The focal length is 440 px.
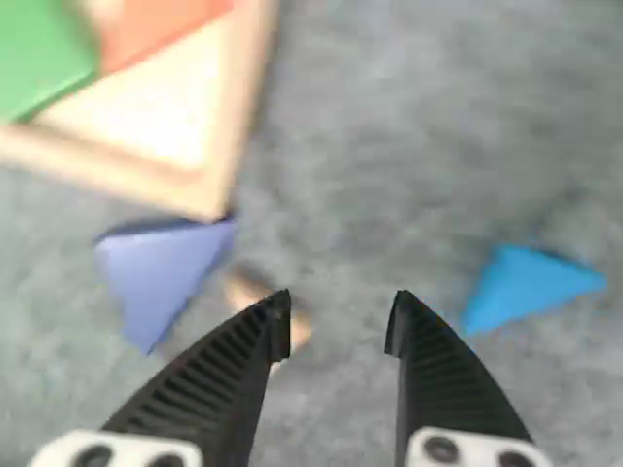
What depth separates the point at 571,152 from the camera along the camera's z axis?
13.3 cm

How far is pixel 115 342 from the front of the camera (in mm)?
163

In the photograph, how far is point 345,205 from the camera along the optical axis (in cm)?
14.1

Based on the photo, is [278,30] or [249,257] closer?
[278,30]

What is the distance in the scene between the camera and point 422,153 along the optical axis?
0.440 ft

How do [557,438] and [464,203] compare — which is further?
[557,438]

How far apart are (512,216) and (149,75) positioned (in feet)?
0.388

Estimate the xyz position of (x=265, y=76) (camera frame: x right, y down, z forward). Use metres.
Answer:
(-0.016, -0.045, 0.126)

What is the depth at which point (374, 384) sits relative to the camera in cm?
16.9

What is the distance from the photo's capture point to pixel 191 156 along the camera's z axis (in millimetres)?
134

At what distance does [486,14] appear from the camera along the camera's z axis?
11.9cm

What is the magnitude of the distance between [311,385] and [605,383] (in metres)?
0.112

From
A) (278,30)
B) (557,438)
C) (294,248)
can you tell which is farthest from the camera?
(557,438)

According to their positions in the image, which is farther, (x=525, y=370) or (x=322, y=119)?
(x=525, y=370)

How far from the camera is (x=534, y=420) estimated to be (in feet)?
0.573

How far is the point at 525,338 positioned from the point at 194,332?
0.394ft

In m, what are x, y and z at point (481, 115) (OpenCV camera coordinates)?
(0.047, -0.035, 0.130)

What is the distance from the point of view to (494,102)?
0.128m

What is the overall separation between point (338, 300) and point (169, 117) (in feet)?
0.265

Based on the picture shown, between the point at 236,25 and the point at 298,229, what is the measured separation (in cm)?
6.2

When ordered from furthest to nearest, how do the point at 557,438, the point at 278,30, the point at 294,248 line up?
1. the point at 557,438
2. the point at 294,248
3. the point at 278,30

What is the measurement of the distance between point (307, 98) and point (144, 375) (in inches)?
4.74

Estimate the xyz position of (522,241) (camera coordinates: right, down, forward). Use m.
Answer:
(0.066, 0.003, 0.145)
